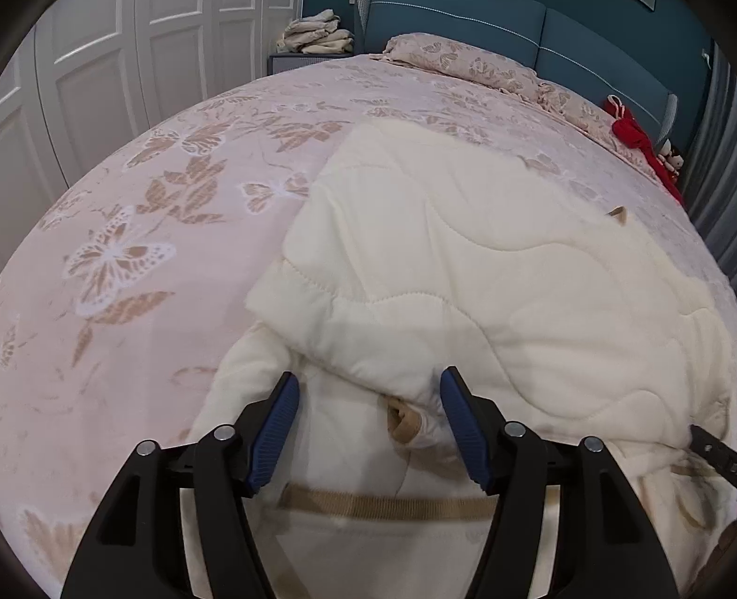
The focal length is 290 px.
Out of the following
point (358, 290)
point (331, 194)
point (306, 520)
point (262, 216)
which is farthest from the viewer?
point (262, 216)

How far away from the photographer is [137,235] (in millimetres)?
169

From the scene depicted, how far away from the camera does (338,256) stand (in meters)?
0.132

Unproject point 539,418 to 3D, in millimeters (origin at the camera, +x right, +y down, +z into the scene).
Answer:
(78, 54, 107)

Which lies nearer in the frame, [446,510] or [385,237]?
[446,510]

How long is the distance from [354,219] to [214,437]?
0.379ft

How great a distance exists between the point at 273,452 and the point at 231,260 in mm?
129

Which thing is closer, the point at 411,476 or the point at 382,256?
the point at 411,476

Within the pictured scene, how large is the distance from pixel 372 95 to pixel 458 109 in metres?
0.177

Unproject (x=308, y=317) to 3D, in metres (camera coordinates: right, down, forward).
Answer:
(-0.025, 0.007, 0.120)

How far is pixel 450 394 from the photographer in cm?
10.0

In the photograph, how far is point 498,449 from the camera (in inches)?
2.58

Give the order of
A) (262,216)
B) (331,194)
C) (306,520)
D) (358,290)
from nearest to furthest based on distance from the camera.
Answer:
(306,520) → (358,290) → (331,194) → (262,216)

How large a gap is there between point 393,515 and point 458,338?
0.261 ft

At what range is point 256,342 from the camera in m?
0.117

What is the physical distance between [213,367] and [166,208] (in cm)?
15.7

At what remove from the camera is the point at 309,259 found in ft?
0.419

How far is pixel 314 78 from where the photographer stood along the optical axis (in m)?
0.515

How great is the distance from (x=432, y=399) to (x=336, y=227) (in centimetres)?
9.1

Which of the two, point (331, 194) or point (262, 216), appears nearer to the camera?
point (331, 194)

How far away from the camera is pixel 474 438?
0.074 meters

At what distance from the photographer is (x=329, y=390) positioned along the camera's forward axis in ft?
0.387

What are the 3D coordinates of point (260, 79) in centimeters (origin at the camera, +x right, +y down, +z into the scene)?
(-25.8, -52.4, 50.5)
